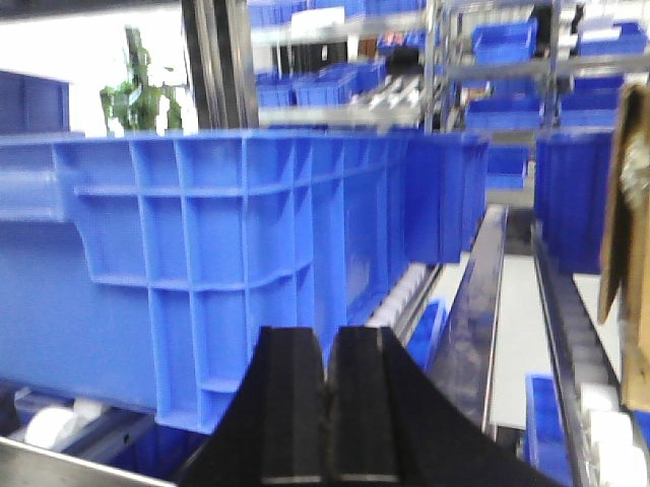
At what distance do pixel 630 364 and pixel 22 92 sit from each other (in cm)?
130.9

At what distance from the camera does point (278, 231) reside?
0.292 metres

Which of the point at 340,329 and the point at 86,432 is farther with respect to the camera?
the point at 86,432

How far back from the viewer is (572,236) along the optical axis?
0.607 m

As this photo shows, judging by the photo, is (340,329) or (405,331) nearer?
(340,329)

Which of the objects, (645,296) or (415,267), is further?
(415,267)

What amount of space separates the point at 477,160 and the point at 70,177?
566 mm

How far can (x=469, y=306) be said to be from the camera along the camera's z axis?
0.433 m

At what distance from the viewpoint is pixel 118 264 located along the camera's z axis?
29.2 cm

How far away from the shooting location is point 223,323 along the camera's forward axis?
0.276 metres

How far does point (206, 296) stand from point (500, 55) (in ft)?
8.525

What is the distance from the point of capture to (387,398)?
0.291 ft

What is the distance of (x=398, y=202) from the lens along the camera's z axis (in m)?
0.576

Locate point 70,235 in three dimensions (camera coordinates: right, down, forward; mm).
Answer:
(-147, 9, 299)

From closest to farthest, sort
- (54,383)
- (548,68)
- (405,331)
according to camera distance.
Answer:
(54,383) < (405,331) < (548,68)

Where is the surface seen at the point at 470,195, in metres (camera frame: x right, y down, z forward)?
(0.198, -0.034, 0.671)

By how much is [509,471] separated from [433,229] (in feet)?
1.951

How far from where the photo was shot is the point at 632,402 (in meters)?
0.316

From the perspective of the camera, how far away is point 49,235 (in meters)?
0.304

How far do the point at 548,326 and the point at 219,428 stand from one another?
478 millimetres

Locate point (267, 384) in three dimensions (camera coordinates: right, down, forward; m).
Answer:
(-0.010, 0.029, 0.090)

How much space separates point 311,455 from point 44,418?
31.2cm

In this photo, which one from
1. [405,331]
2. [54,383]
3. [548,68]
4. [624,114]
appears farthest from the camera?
[548,68]
